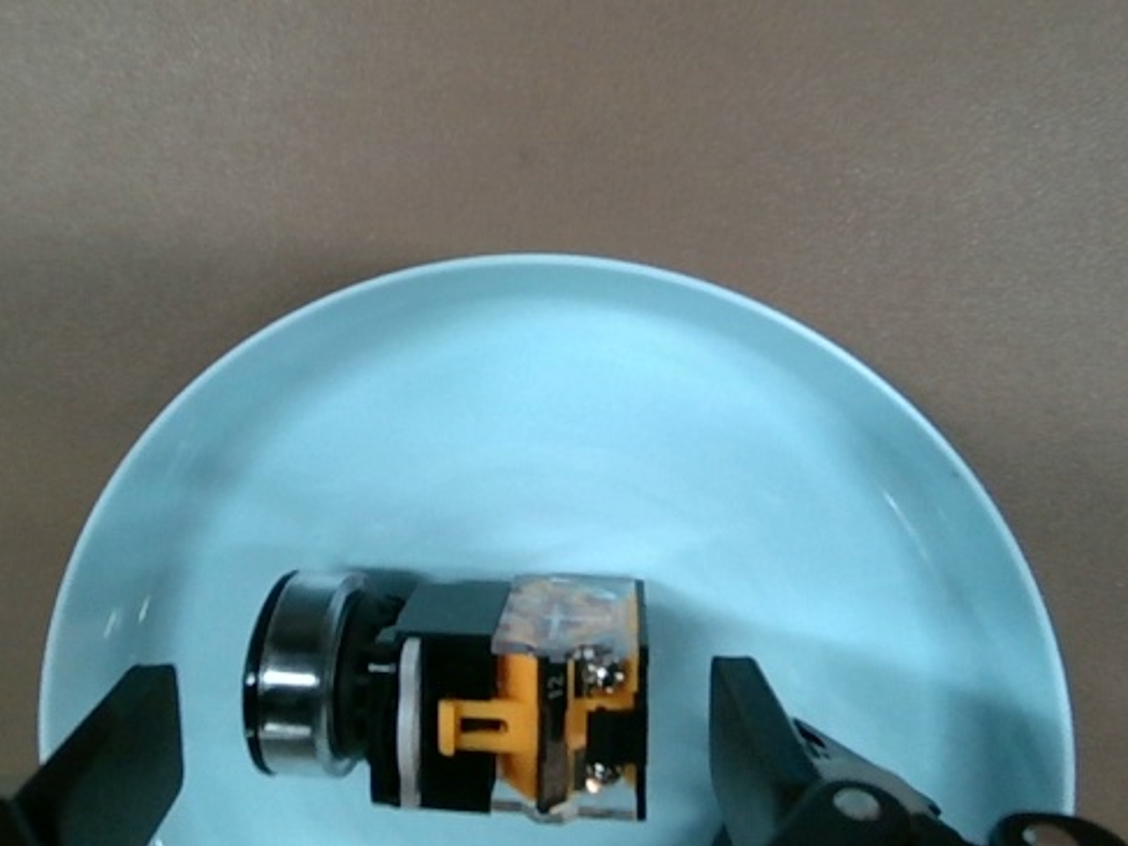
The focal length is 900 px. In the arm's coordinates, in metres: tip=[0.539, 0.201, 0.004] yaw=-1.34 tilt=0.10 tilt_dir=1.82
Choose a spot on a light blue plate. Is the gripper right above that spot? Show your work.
Light blue plate: at (503, 416)
Where the gripper would land: (451, 678)
Error right in the picture ≈ 0.009 m
Error up in the picture ≈ 0.046 m
Picture right, in the arm's axes = (cos(yaw), sin(yaw)) = (cos(-1.34), sin(-1.34)) = (0.229, -0.973)
Picture up, in the arm's axes = (-sin(yaw), cos(yaw)) = (0.973, 0.229)
Move = error right × picture right + error up × picture up = 0.009 × (0.229, -0.973) + 0.046 × (0.973, 0.229) = (0.047, 0.002) m
New position = tip + move = (0.539, 0.201) + (0.047, 0.002) = (0.586, 0.203) m
Length of the move = √(0.047² + 0.002²) = 0.047 m
Lined up (within 0.02 m)? 0.047 ≥ 0.02, so no
